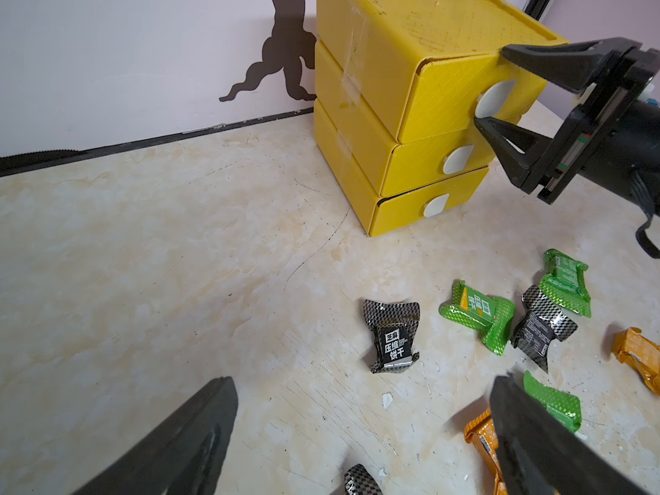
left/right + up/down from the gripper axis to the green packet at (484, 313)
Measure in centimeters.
Move the gripper 15.2 centimeters right and 13.8 centimeters down.
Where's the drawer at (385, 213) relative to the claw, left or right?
It's right for the drawer at (385, 213).
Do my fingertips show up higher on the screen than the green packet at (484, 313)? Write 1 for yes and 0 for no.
0.
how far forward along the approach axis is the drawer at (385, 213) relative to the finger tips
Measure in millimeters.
It's 253 millimeters.
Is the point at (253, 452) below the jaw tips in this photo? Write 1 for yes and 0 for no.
1.
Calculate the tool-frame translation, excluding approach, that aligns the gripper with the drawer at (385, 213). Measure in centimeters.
Aligning the claw with the drawer at (385, 213) in the gripper's own frame takes 3.5 centimeters right and 4.2 centimeters down.
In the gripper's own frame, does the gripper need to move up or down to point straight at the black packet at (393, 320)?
In the gripper's own frame, pointing straight at the black packet at (393, 320) requires the gripper to move down.
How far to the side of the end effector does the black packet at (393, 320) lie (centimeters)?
4.2 centimeters right or so.
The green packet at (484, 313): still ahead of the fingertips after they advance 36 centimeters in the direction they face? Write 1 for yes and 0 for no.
0
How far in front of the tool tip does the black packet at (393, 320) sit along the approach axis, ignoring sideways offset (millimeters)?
The black packet at (393, 320): 181 millimeters.
